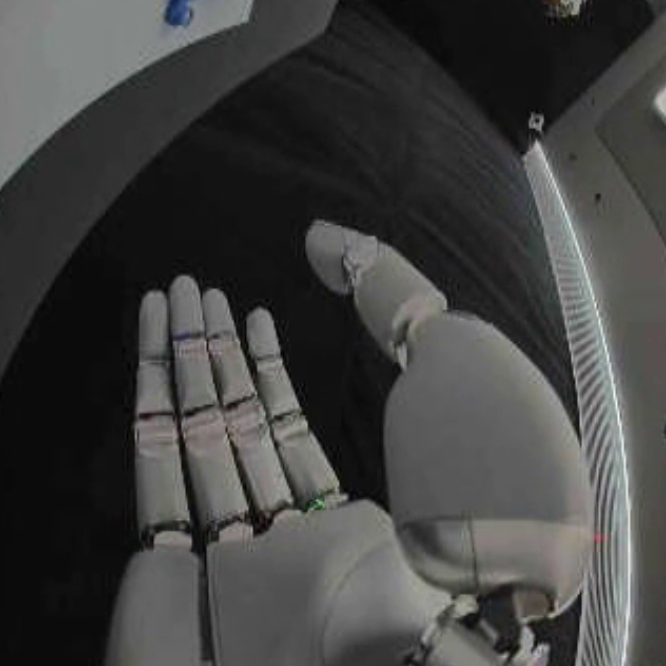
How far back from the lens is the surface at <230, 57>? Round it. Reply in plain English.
Estimated at 33 centimeters.
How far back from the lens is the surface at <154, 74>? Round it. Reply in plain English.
Estimated at 21 centimeters.
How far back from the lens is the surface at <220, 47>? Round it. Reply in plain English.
Estimated at 29 centimeters.
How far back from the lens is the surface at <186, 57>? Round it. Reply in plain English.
Estimated at 25 centimeters.
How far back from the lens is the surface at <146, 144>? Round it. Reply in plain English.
Estimated at 27 centimeters.
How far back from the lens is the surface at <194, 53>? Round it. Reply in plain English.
Estimated at 25 centimeters.
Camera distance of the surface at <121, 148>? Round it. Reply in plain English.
Its depth is about 23 centimeters.
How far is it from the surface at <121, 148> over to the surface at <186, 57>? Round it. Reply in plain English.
About 11 centimeters.
